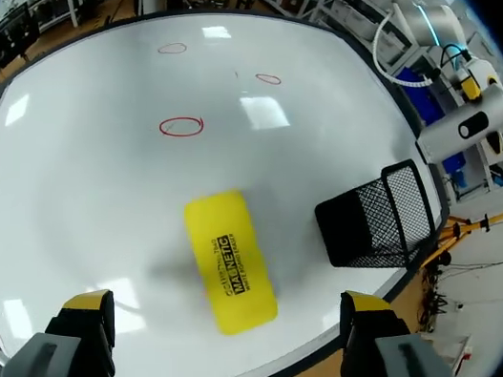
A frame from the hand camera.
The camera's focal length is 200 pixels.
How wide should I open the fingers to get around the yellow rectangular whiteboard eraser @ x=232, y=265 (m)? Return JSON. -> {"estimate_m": 0.048}
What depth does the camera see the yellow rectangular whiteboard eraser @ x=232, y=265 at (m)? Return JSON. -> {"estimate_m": 0.146}
